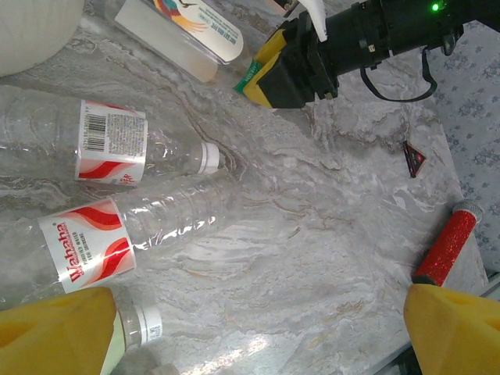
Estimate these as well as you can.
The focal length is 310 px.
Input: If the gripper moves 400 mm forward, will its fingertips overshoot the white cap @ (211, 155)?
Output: Yes
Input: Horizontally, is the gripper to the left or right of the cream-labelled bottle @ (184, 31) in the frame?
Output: Right
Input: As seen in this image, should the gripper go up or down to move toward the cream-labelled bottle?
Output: Up
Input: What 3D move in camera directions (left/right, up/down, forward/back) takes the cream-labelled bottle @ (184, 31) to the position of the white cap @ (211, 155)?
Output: Right by 25 mm; down by 118 mm; forward by 3 mm
